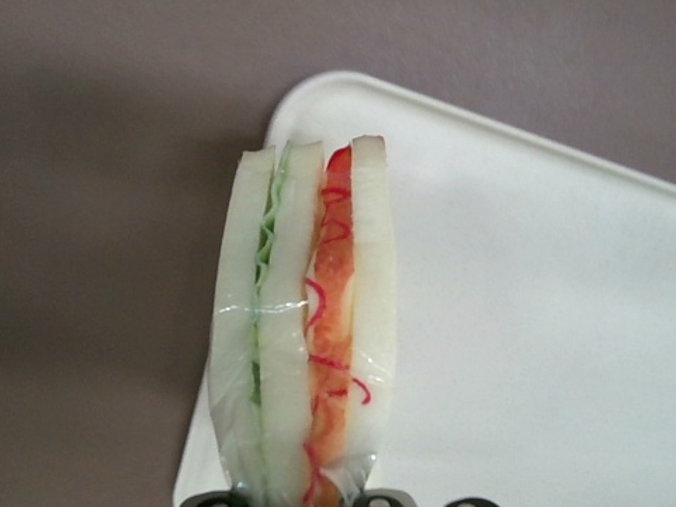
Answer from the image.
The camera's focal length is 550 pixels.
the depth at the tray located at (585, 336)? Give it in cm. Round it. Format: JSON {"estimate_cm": 29}
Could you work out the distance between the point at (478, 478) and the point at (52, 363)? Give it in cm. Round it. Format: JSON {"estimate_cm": 24}
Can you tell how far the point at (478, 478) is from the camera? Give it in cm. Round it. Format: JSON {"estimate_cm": 32}
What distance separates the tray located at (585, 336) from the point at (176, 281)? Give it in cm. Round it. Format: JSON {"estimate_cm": 22}
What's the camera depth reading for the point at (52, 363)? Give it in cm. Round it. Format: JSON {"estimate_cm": 29}
